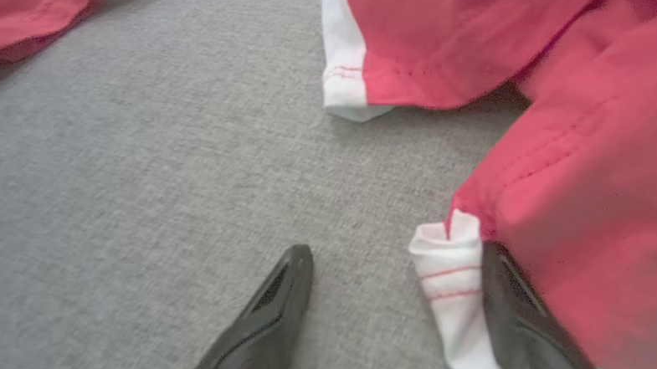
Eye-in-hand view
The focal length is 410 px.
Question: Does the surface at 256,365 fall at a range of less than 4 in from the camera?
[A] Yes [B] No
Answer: A

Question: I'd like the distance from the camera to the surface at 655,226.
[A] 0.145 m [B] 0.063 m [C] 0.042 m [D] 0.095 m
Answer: B

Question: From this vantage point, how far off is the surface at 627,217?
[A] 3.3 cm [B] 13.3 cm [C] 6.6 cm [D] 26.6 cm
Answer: C

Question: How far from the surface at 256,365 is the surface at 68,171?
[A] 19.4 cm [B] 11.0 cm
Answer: B

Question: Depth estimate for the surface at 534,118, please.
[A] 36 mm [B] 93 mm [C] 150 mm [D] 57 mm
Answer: B

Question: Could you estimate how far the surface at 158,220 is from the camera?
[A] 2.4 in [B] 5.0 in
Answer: B

